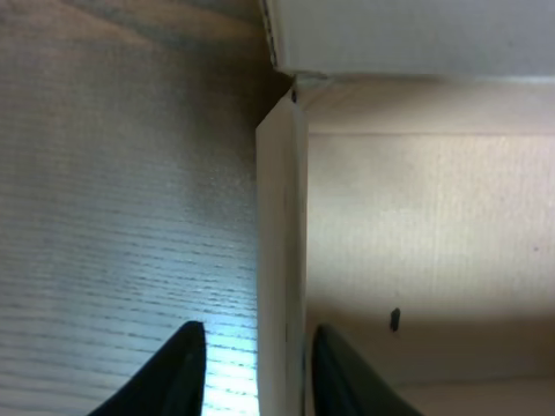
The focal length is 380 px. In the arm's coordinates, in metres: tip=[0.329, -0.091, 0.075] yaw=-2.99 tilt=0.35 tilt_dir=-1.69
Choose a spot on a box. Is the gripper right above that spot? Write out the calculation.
Box: pixel (442, 157)
Where the gripper would land: (236, 257)
Error right in the picture ~ 0.098 m
Error up in the picture ~ 0.049 m
Picture right, in the arm's axes = (cos(yaw), sin(yaw)) = (cos(-2.99), sin(-2.99)) = (-0.989, -0.151)
Picture up, in the arm's axes = (-sin(yaw), cos(yaw)) = (0.151, -0.989)
Move = error right * picture right + error up * picture up = 0.098 * (-0.989, -0.151) + 0.049 * (0.151, -0.989) = (-0.090, -0.063) m
New position = tip + move = (0.329, -0.091) + (-0.090, -0.063) = (0.239, -0.154) m
Length of the move = sqrt((-0.090)**2 + (-0.063)**2) = 0.110 m
Lined up (within 0.02 m)? 0.110 >= 0.02, so no
